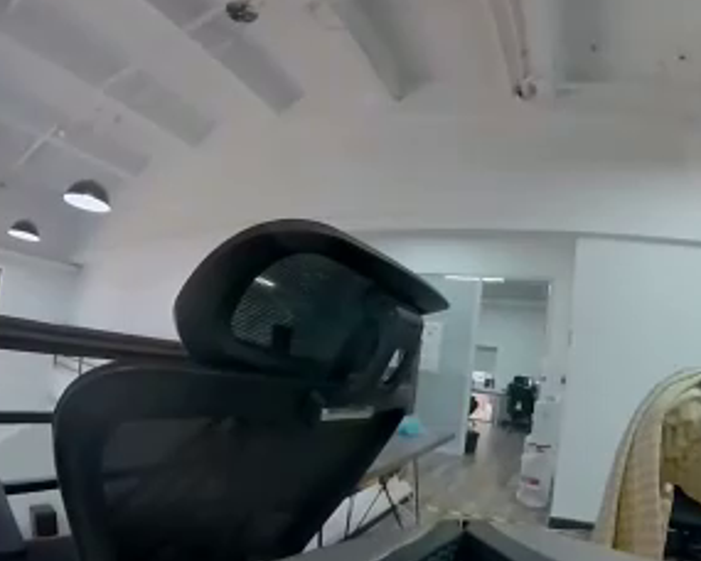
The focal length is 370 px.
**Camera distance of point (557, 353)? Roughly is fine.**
Approximately 294 cm.

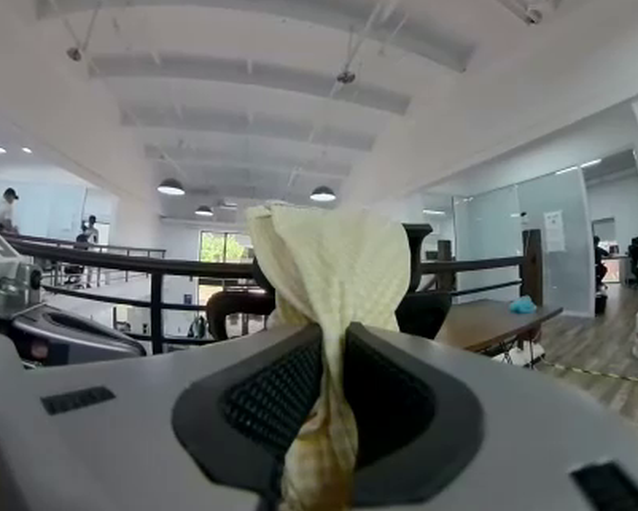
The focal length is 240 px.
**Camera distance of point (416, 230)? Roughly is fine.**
Approximately 40 cm.

